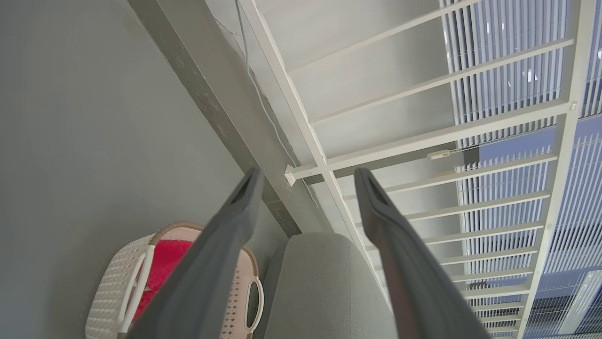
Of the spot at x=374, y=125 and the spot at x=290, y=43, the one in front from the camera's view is the spot at x=290, y=43.
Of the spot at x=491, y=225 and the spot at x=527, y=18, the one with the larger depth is the spot at x=491, y=225.
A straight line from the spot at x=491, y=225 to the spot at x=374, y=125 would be 28.0 inches long.
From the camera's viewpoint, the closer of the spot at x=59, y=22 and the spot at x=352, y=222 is the spot at x=59, y=22.
